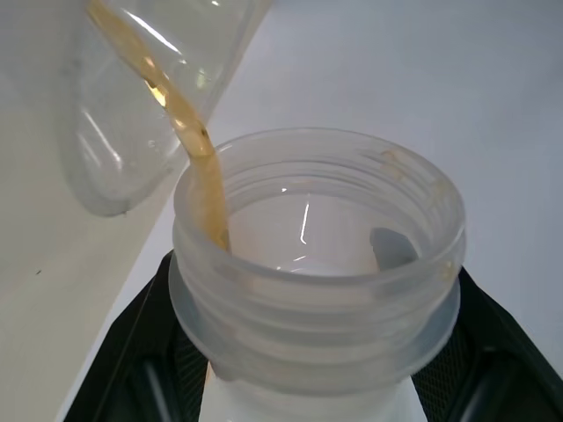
the spot at pixel [159, 316] distance from viewpoint (cm) ... 6.4
the spot at pixel [526, 352] distance from viewpoint (cm) ... 6.2
the spot at pixel [465, 402] distance from viewpoint (cm) ... 6.5
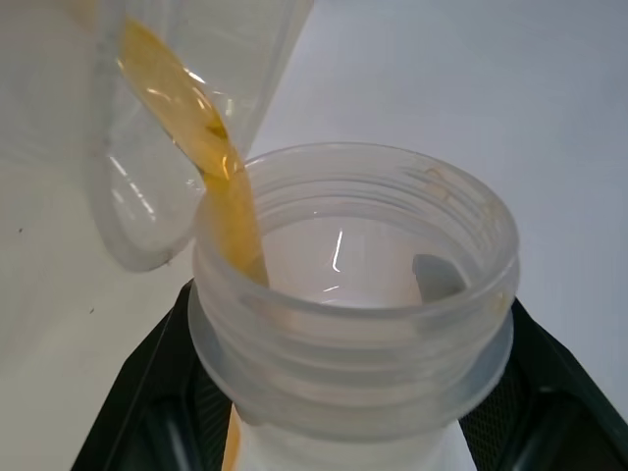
the spot at pixel [190, 324] distance from viewpoint (cm) ... 6.8
the spot at pixel [185, 374] distance from viewpoint (cm) ... 6.1
the spot at pixel [491, 431] distance from viewpoint (cm) ... 6.8
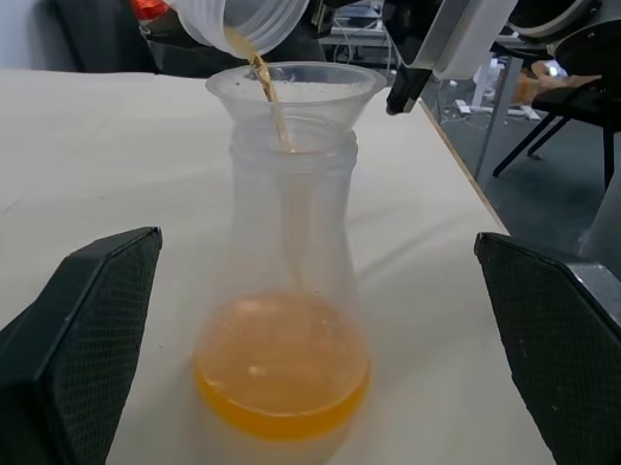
the spot at pixel [346, 443] distance from viewpoint (cm) ... 19.5
the spot at pixel [403, 28] distance from viewpoint (cm) ... 18.7
the spot at pixel [172, 398] distance from viewpoint (cm) ... 20.4
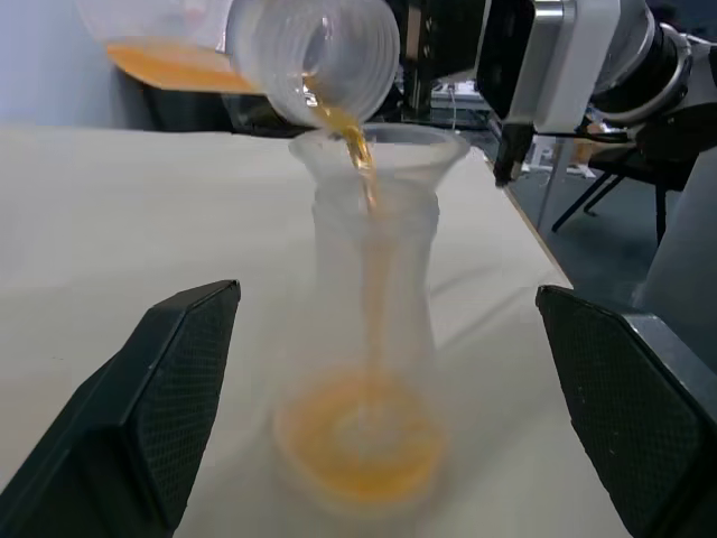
the spot at pixel [221, 373] distance from viewpoint (cm) ... 9.0
the spot at pixel [310, 19] distance from viewpoint (cm) ... 15.2
the spot at pixel [331, 434] distance from viewpoint (cm) ... 20.8
